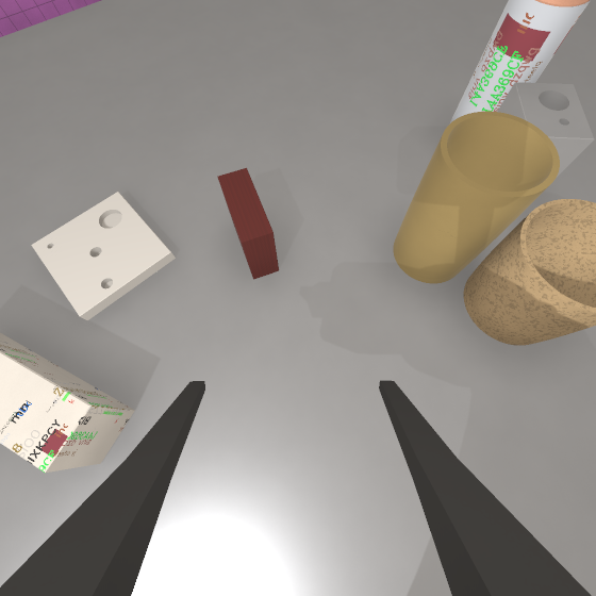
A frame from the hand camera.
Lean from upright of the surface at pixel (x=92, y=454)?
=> 0 degrees.
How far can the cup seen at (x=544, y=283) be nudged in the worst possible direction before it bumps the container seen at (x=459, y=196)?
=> 0.4 cm.
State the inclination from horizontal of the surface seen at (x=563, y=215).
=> 90 degrees.
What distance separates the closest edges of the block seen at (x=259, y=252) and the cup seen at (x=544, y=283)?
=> 16.3 cm.
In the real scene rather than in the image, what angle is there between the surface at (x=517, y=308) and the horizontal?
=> 89 degrees.
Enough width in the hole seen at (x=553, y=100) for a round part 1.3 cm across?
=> Yes.
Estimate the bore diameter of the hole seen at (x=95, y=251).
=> 1.1 cm.
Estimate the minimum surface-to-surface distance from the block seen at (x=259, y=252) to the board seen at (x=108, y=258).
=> 6.2 cm.
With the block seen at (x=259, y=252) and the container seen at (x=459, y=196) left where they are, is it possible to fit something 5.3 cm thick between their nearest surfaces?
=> Yes.
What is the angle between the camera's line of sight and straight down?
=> 23 degrees.
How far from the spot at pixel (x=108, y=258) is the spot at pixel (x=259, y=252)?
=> 14.5 cm.
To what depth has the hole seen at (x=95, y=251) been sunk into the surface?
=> 0.8 cm.
